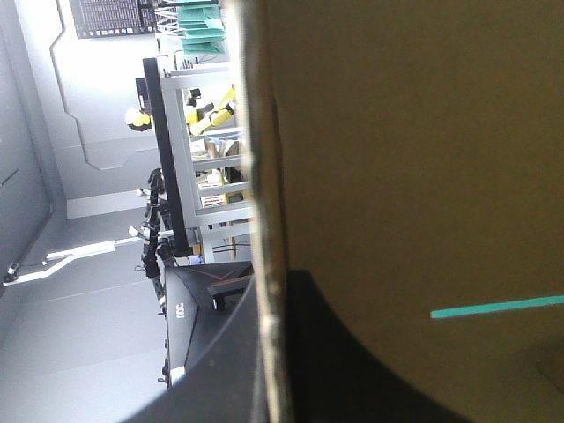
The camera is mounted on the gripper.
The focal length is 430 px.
- Which one is farther, camera-wise: the point at x=230, y=279 or the point at x=137, y=118?
- The point at x=137, y=118.
- Which one is farther, camera-wise: the point at x=122, y=30 or the point at x=307, y=288?
- The point at x=122, y=30.
- depth from camera for the point at x=200, y=76
No need to be exact.
- About 2.1 meters.
